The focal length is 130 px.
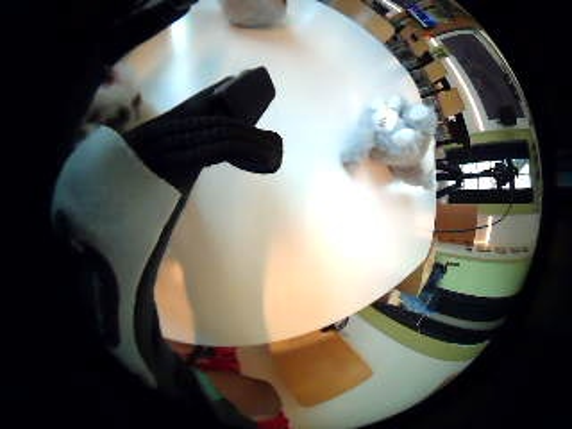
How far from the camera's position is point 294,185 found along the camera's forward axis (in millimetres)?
99

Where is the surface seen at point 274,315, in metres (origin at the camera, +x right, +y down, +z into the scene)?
(-0.015, 0.101, 0.102)

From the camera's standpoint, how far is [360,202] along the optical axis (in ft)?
0.419

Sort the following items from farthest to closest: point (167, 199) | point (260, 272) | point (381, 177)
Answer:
point (381, 177)
point (260, 272)
point (167, 199)

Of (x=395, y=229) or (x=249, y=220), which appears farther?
(x=395, y=229)

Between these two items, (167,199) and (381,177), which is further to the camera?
(381,177)

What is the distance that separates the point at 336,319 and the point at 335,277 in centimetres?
7.3

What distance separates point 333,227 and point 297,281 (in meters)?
0.057

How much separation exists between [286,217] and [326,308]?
4.58 inches

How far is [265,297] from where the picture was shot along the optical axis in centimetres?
9.7

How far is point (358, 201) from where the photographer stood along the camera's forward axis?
0.127 m

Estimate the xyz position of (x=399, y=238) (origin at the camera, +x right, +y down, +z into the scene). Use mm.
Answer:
(170, 51, 170)

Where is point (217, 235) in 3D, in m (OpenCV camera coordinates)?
(-0.049, 0.019, 0.083)

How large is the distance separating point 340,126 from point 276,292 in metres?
0.160

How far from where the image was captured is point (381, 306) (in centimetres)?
110.4

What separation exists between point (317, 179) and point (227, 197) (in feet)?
0.224

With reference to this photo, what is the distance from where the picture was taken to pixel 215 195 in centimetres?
8.1

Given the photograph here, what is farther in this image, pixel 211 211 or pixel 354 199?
pixel 354 199

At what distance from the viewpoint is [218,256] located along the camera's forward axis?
0.084 metres

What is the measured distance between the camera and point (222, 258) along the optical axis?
3.34 inches

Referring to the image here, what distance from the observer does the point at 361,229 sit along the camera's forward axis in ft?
0.433

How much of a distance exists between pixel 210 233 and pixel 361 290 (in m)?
0.184

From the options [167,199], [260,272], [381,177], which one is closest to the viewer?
[167,199]
